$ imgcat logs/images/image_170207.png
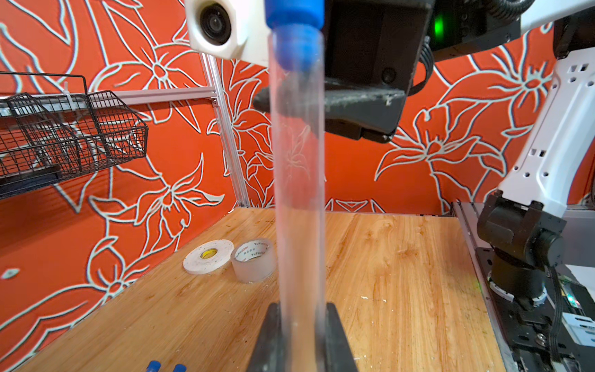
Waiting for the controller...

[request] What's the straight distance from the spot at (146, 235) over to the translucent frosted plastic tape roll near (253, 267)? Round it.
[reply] Approximately 14 inches
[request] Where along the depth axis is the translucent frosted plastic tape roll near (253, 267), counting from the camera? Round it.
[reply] Approximately 19 inches
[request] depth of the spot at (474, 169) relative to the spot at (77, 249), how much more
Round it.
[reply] Approximately 3 inches
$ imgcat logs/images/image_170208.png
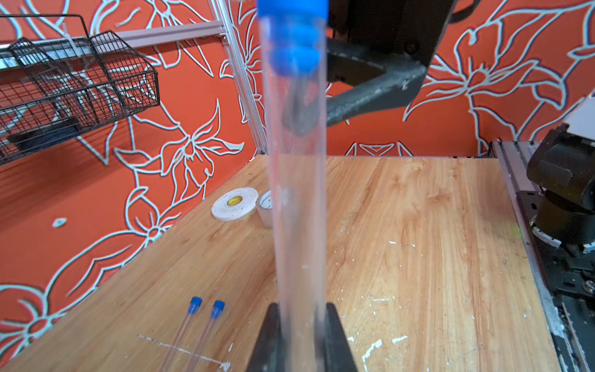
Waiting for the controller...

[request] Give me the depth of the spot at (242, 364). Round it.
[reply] Approximately 12 inches
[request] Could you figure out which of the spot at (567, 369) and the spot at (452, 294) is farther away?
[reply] The spot at (452, 294)
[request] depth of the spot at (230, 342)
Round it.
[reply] Approximately 13 inches
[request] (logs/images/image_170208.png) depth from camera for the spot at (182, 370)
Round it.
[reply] Approximately 12 inches
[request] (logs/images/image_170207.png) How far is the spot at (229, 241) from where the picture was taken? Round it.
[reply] Approximately 25 inches
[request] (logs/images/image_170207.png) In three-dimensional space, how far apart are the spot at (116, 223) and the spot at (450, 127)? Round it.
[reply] Approximately 34 inches
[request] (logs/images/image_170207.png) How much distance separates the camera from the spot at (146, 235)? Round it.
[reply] Approximately 25 inches
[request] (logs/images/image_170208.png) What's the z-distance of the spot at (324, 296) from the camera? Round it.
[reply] Approximately 3 inches
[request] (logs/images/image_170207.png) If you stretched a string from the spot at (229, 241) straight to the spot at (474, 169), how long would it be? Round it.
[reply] Approximately 27 inches
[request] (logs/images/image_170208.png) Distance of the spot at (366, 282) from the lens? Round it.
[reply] Approximately 14 inches
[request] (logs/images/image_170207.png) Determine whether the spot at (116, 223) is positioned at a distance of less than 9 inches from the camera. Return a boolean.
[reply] False
